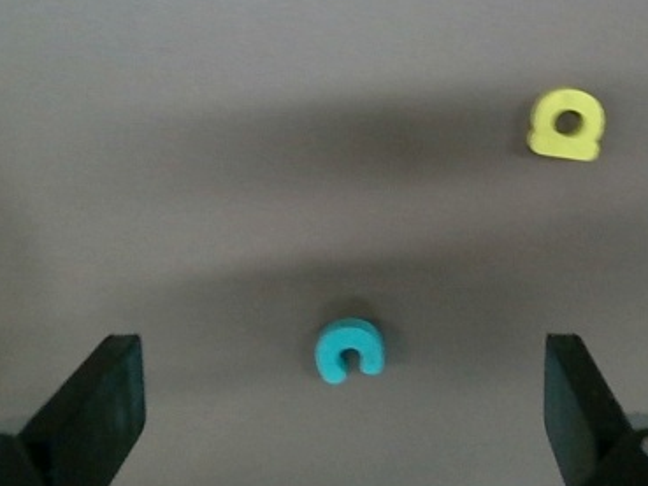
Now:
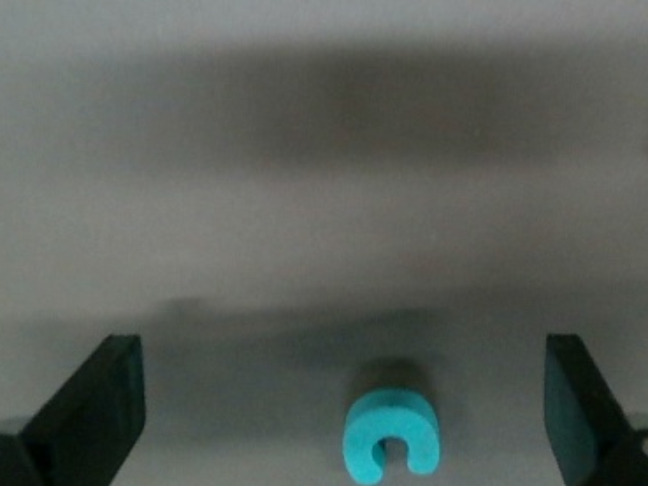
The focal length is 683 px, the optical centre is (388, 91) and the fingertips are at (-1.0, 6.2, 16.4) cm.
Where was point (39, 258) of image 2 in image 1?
[120, 247]
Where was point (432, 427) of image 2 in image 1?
[377, 342]
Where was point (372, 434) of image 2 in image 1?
[336, 348]
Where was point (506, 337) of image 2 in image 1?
[425, 279]
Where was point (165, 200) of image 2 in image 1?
[204, 204]
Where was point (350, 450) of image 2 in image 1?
[321, 359]
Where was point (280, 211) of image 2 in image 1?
[281, 206]
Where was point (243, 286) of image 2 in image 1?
[254, 255]
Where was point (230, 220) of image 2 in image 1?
[246, 213]
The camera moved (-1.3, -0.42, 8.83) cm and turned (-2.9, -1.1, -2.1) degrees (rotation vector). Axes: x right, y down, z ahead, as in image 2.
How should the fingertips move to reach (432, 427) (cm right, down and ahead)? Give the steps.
In image 1: (377, 342)
Lens distortion: small
Corrected for the turn = (377, 342) rotated by (2.9, 1.1, 2.1) degrees = (382, 303)
Shift in y = 303 − 427 = -124 px
Pixels from centre = 303 − 91 = 212 px
Depth = (focal length × move down − pixels from centre × move ahead) ÷ shift = (683 × (-0.42) − 212 × 8.83) ÷ (-124) = (-286.86 − 1871.96) ÷ (-124) = -2158.82 ÷ (-124) = 17.4 cm
Right of the camera = (x − centre x) × depth ÷ focal length = (432 − 388) × 17.4 ÷ 683 = 1.1 cm
Down from the camera = (y − centre y) × depth ÷ focal length = (427 − 91) × 17.4 ÷ 683 = 8.6 cm
Offset = (right, down, depth) − fingertips = (1.1, 8.6, 17.4) − (-1.0, 6.2, 16.4) = (2.1, 2.4, 1.0) cm
If I closed now, would that point be between the fingertips? no
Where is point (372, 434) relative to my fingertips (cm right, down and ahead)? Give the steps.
In image 1: (336, 348)
Lens distortion: small
Corrected for the turn = (336, 348) rotated by (2.9, 1.1, 2.1) degrees = (341, 307)
Shift in y = 307 − 434 = -127 px
Pixels from centre = 307 − 91 = 216 px
Depth = (focal length × move down − pixels from centre × move ahead) ÷ shift = (683 × (-0.42) − 216 × 8.83) ÷ (-127) = (-286.86 − 1907.28) ÷ (-127) = -2194.14 ÷ (-127) = 17.3 cm
Right of the camera = (x − centre x) × depth ÷ focal length = (372 − 388) × 17.3 ÷ 683 = -0.4 cm
Down from the camera = (y − centre y) × depth ÷ focal length = (434 − 91) × 17.3 ÷ 683 = 8.7 cm
Offset = (right, down, depth) − fingertips = (-0.4, 8.7, 17.3) − (-1.0, 6.2, 16.4) = (0.6, 2.5, 0.9) cm
If I closed now, would that point be between the fingertips? no
